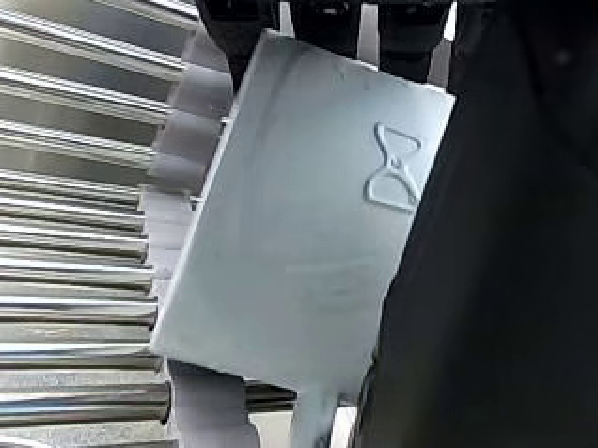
> Tell me how far into the scene the cup located at (298, 247) sits, measured from the camera. In mm, please. A rough figure will do. Number only.
99
> Tell me how far into the scene the point at (320, 96) sits, measured from the camera. In mm, please. A rough figure will do. Number only.
104
> Tell me how far into the scene the point at (301, 283) sits, measured from the camera. In mm, please. A rough figure will do. Number only.
100
